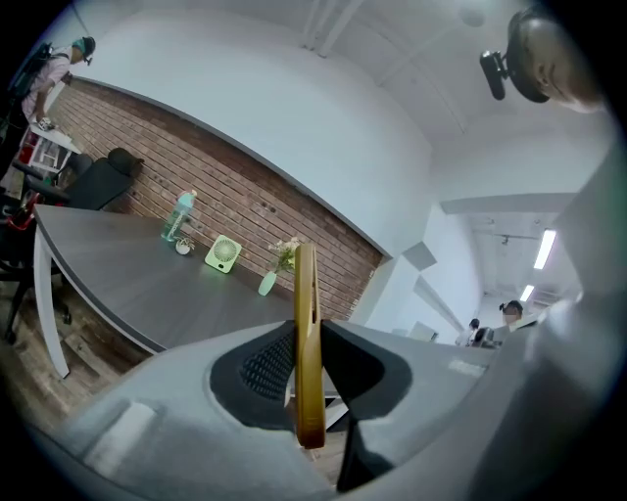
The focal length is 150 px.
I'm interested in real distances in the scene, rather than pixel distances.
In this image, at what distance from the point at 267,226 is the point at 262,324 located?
68.3cm

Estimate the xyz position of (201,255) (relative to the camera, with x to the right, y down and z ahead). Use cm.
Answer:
(-57.6, 4.0, 66.5)

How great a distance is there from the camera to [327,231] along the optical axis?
1.144 m

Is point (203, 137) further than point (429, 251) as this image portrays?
No

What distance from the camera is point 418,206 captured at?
1.222 metres

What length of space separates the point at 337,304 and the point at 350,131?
1464 mm

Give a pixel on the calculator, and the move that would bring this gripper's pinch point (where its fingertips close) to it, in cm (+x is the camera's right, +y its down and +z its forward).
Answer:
[306,343], offset (-1.2, 1.6, -1.5)

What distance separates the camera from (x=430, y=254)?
1.146 metres

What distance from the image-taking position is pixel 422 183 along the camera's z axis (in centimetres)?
133.7

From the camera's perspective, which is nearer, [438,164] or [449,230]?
[438,164]

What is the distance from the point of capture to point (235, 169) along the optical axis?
34.25 inches

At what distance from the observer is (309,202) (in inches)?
42.12

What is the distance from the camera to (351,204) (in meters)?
1.041

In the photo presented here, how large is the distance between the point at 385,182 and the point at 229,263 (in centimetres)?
131.7

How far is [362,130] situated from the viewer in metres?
1.027

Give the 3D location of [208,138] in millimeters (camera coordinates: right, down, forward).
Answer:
(-728, -776, 766)

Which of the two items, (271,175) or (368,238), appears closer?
(271,175)

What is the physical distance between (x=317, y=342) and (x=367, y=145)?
1.419 metres
